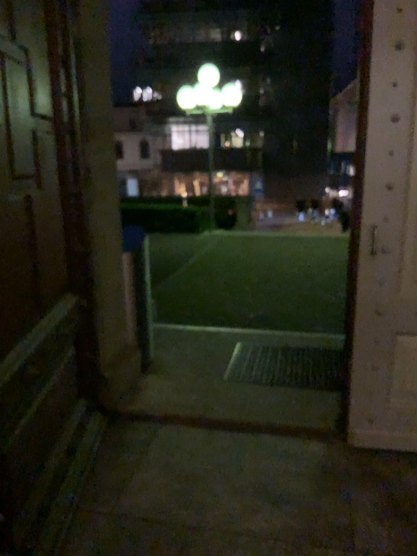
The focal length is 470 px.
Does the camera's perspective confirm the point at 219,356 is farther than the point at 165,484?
Yes

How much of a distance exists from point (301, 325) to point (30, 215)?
3.00 meters

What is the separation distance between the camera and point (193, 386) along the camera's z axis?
10.6ft

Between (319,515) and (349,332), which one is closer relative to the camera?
(319,515)

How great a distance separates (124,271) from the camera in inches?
125

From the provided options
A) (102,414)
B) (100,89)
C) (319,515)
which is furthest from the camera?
(102,414)

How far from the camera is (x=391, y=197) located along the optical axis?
2.21m

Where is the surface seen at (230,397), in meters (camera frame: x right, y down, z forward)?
(0.15, 0.81, 3.05)

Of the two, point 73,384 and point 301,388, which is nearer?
point 73,384

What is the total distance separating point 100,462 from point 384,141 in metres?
2.11

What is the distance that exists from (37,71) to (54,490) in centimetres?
172

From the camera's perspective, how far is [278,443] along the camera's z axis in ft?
8.42

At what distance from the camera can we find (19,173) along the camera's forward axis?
168 cm

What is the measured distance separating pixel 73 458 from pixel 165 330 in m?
2.10

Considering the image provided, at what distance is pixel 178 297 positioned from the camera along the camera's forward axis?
488 centimetres

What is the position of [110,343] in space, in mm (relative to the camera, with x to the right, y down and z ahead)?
(-604, 445, 2941)

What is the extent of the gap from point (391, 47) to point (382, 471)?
6.56 feet

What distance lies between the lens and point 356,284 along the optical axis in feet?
7.86

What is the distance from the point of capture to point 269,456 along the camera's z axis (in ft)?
8.05

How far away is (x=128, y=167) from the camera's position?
3.06m

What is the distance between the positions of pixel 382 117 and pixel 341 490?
5.70 ft

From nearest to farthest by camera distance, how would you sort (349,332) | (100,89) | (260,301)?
(349,332) < (100,89) < (260,301)

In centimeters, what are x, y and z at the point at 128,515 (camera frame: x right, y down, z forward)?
(-35, 107, 207)
